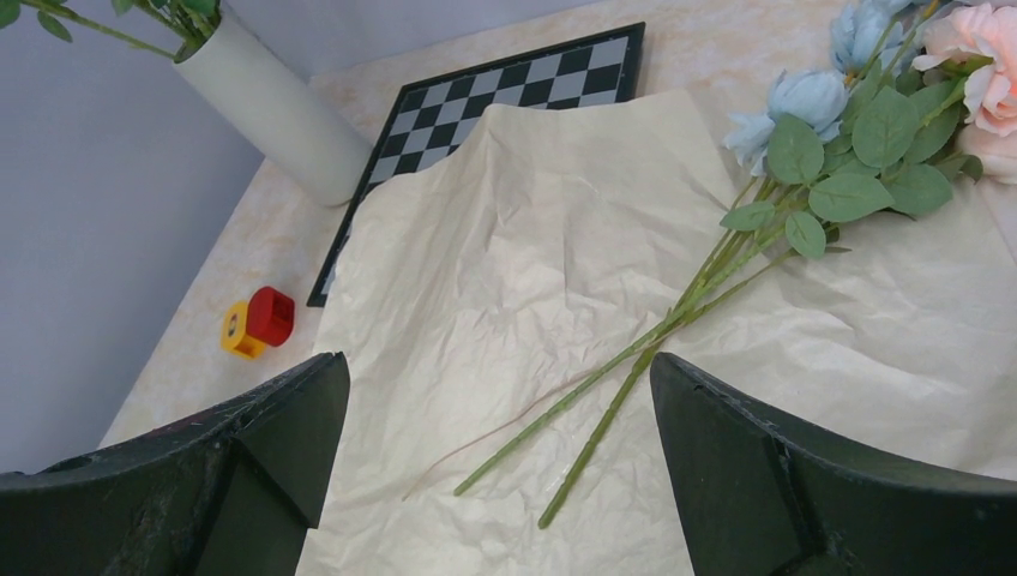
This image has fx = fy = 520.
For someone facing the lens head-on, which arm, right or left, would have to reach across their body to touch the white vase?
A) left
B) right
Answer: A
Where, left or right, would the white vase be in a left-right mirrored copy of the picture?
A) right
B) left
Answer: A
